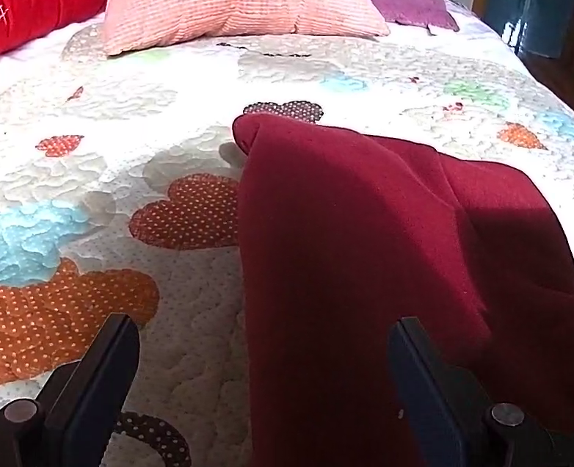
(1) Give an estimate of the distance between point (x=53, y=19) and point (x=166, y=419).
1. 272cm 2. 31cm 3. 64cm 4. 132cm
Solution: 3. 64cm
(2) Pick the nearer of point (x=166, y=419) and point (x=53, y=31).
1. point (x=166, y=419) 2. point (x=53, y=31)
Solution: 1. point (x=166, y=419)
(3) What's the depth to point (x=472, y=197)?
1. 38cm 2. 23cm
Solution: 2. 23cm
(4) point (x=53, y=19) or point (x=553, y=81) nearer to camera
1. point (x=553, y=81) 2. point (x=53, y=19)
Solution: 2. point (x=53, y=19)
